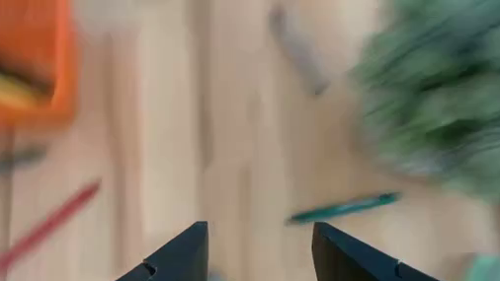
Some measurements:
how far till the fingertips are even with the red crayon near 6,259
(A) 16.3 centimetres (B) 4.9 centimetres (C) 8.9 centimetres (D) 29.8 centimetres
(C)
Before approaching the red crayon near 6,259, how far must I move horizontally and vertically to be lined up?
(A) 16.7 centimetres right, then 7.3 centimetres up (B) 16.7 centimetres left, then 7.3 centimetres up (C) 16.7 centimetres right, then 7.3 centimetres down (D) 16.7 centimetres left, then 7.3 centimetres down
(D)
